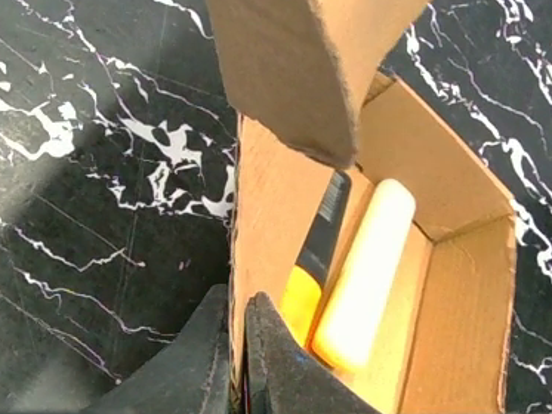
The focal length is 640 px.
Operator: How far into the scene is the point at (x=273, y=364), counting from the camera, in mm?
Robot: About 96 mm.
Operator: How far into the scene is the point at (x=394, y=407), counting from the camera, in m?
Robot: About 0.294 m.
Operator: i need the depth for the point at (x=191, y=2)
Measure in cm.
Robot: About 31.0 cm.
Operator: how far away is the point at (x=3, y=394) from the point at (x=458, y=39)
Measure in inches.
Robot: About 13.2 in.
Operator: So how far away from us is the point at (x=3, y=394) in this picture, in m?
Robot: About 0.222 m.
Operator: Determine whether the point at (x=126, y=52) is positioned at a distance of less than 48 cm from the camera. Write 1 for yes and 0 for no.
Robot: 1
